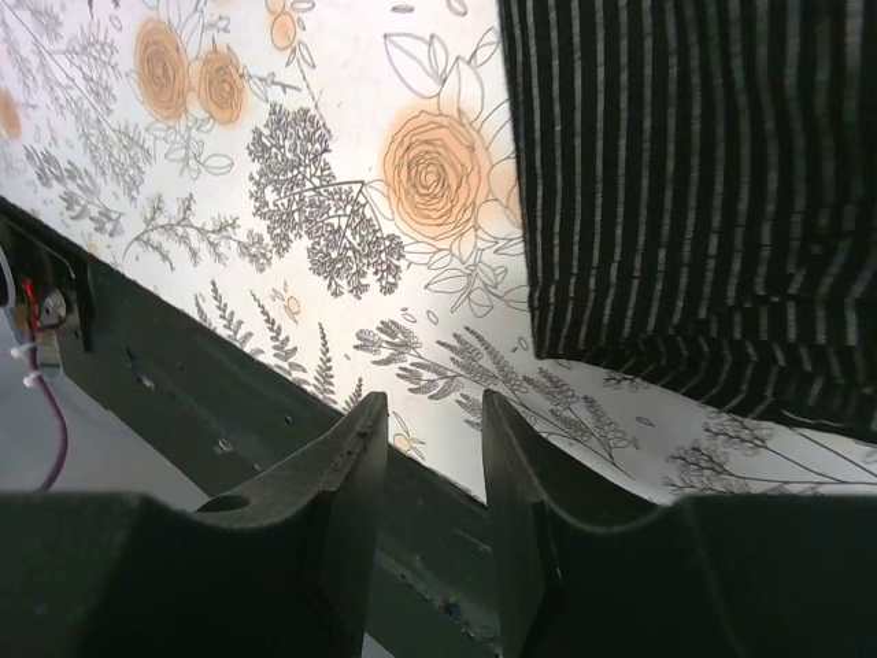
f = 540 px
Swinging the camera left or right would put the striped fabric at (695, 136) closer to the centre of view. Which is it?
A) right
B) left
A
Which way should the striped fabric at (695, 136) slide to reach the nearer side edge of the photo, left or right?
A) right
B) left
A
